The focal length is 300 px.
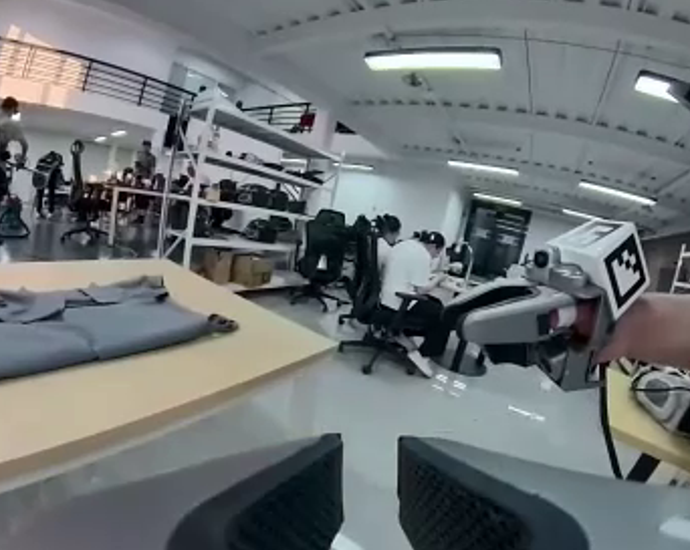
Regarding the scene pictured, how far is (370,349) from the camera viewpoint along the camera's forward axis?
8.637ft

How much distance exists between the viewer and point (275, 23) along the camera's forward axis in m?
2.586

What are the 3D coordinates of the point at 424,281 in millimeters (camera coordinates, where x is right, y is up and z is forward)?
(618, -44, 2316)

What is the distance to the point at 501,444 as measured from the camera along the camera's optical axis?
1598 millimetres

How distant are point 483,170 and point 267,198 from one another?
348.5cm

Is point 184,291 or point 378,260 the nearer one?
point 184,291

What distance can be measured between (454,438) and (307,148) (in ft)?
10.654

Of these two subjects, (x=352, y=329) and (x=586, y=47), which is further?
(x=352, y=329)

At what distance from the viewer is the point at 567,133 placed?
291.0 centimetres

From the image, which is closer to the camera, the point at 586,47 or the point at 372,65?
the point at 586,47

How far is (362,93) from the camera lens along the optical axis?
3994 millimetres

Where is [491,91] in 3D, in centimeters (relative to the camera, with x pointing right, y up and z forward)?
(160.9, 209.6, 294.7)

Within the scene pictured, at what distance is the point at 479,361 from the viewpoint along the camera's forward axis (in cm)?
273.1

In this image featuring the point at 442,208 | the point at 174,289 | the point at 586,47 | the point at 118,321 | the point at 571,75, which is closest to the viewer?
the point at 118,321

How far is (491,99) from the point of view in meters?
3.130

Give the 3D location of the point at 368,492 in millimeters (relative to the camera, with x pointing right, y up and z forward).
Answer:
(90, -944, 1135)

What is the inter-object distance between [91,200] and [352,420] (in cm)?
401.6

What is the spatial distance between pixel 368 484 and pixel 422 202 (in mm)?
4638

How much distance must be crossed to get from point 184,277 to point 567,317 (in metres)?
1.184

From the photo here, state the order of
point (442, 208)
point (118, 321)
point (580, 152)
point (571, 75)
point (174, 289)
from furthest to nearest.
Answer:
point (442, 208)
point (580, 152)
point (571, 75)
point (174, 289)
point (118, 321)

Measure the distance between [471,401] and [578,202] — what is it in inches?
171.66

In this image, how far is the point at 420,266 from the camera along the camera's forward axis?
230.2cm

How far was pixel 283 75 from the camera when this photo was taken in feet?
11.128
